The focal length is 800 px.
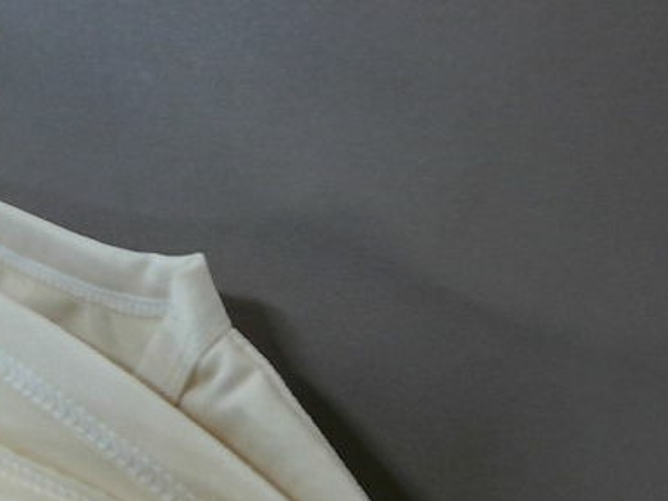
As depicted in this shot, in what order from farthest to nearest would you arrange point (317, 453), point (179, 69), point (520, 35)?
point (179, 69), point (520, 35), point (317, 453)

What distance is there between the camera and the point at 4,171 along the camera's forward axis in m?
0.237

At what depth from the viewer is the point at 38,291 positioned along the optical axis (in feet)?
0.714

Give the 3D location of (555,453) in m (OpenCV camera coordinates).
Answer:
(0.055, 0.050, 0.192)

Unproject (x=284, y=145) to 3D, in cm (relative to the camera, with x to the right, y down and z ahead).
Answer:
(-1.3, -2.8, 21.7)

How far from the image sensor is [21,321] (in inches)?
8.23

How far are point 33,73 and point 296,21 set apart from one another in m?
0.080

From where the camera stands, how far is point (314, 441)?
186 mm

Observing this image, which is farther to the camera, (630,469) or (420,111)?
(420,111)

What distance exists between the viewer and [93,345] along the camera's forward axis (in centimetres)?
20.6

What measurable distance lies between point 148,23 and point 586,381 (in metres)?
0.154

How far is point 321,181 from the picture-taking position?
0.213 m

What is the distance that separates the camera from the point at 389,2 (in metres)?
0.214

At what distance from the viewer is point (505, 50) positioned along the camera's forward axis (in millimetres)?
205

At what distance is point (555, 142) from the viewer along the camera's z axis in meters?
0.199

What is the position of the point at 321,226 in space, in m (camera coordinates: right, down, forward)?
(-0.003, -0.006, 0.212)

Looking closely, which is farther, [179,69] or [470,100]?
[179,69]

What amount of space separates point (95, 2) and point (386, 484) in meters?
0.158

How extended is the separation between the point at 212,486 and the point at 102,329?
53 millimetres

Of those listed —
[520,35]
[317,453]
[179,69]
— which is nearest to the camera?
[317,453]

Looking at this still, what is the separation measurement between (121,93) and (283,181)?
55mm

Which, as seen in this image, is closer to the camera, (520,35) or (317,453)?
(317,453)

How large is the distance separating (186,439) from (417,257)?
0.073 meters
